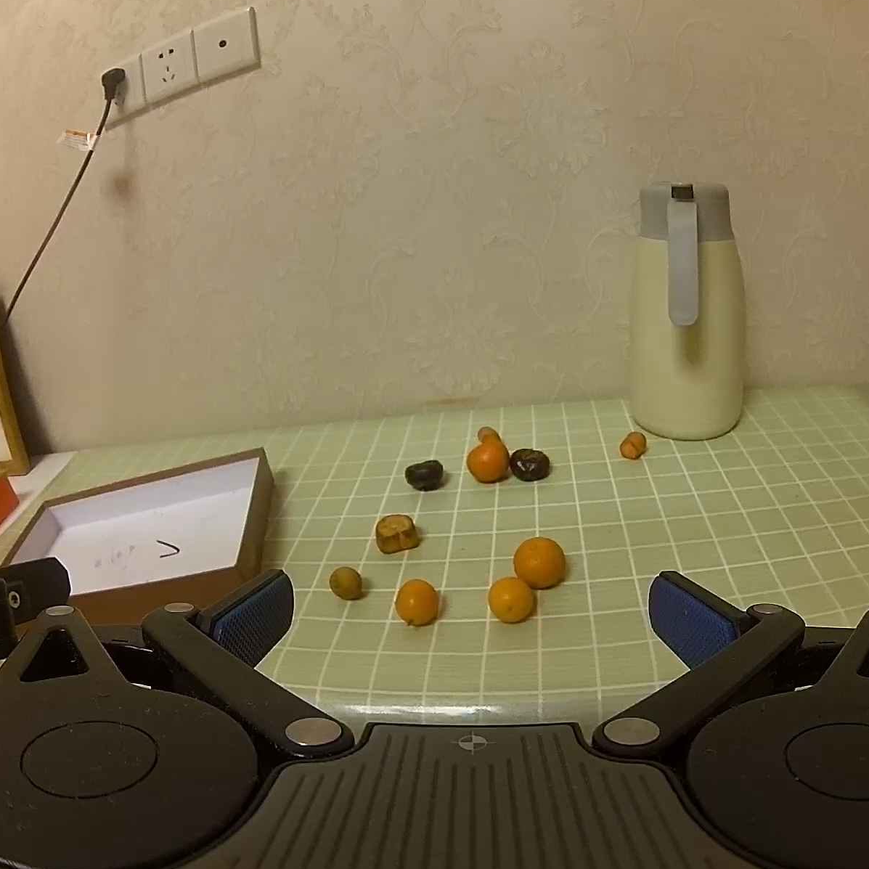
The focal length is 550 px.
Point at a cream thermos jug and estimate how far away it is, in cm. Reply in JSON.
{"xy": [689, 311], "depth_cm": 44.1}
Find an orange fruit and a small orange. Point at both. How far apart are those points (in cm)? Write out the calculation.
Orange fruit: at (539, 560), depth ≈ 38.6 cm
Small orange: at (511, 600), depth ≈ 36.3 cm
Offset in the image plane ≈ 3.2 cm
Depth offset = 38.6 − 36.3 = 2.3 cm
Distance = √(offset in the image plane² + depth offset²) = √(3.2² + 2.3²) = 3.9 cm
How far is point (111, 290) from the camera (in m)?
0.646
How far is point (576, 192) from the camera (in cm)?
56.4
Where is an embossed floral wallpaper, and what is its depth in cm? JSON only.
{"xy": [398, 215], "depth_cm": 59.1}
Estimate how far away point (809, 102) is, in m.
0.468
